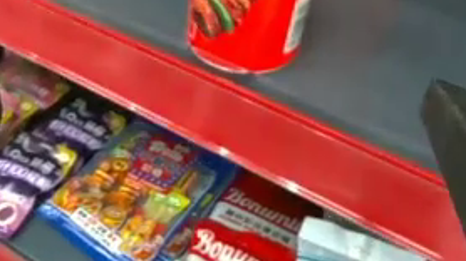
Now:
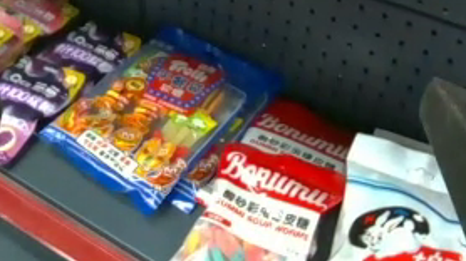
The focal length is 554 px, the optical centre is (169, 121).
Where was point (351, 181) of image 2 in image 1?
[300, 257]
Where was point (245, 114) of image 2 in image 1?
[215, 190]
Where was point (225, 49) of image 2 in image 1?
hidden
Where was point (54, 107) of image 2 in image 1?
[50, 183]
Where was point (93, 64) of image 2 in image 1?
[83, 141]
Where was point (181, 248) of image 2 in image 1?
out of view
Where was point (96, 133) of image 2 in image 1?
[86, 210]
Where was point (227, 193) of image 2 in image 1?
out of view
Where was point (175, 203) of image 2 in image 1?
out of view
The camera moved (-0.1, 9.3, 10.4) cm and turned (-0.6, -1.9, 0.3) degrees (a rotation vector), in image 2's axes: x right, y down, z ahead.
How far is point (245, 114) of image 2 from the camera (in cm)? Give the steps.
Same point in image 1: (215, 190)
Lens distortion: small
With the camera's turn undone = (215, 190) rotated by (0.6, 1.9, -0.3) degrees = (234, 184)
Shift in y = 184 − 114 = 70 px
Pixels from centre = 184 − 121 = 63 px
Depth = (focal length × move down − pixels from centre × move ahead) / shift = (554 × 9.3 − 63 × 10.4) / 70 = (5152.2 − 655.2) / 70 = 4497 / 70 = 64.2 cm
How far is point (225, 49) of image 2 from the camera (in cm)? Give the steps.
Same point in image 1: hidden, so can't triangulate
Depth by eye ≈ 69.7 cm
